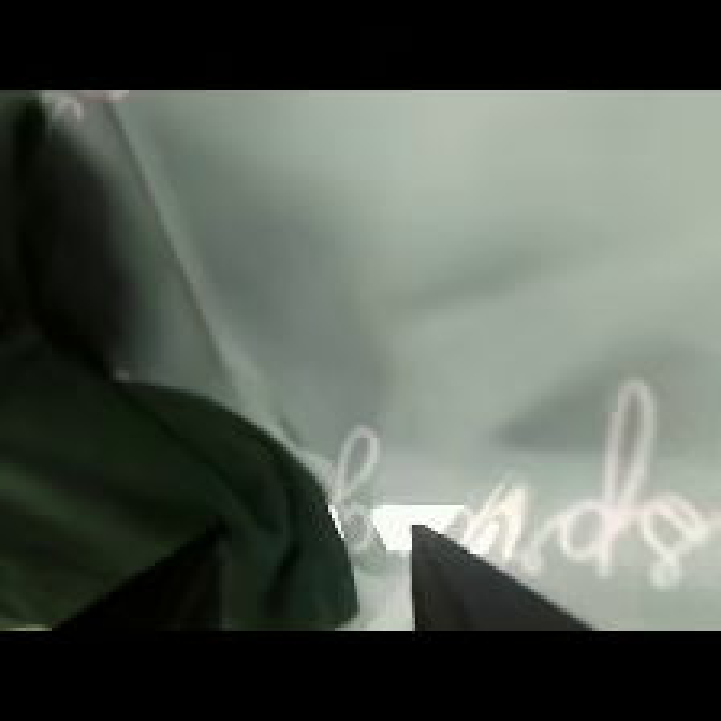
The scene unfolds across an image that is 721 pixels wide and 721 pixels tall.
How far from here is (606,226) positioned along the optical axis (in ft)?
0.446

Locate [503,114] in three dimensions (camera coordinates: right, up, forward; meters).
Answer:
(0.035, 0.053, 0.137)

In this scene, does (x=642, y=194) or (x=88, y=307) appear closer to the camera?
(x=642, y=194)

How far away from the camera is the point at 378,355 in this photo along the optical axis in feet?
0.587

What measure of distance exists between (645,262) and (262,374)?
104 mm

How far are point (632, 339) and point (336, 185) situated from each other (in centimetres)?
7.0

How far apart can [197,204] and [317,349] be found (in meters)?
0.048

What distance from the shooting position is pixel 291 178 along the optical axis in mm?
169

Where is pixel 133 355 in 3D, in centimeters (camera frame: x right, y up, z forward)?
(-5.4, 1.4, 22.4)

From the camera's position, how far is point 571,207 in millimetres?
138

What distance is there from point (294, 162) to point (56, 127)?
0.248 ft

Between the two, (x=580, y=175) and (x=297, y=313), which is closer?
(x=580, y=175)

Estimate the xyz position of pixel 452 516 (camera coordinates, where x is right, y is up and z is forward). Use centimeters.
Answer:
(3.6, -3.0, 19.0)

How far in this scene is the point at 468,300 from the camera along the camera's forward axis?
15.9 cm

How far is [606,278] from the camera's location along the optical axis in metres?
0.140

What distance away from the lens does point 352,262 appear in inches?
6.71

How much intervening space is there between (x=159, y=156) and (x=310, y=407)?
75mm

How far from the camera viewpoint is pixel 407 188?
0.154 metres

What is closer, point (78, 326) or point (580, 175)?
point (580, 175)

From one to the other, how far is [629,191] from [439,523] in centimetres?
9.6

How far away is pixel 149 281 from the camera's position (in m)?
0.212
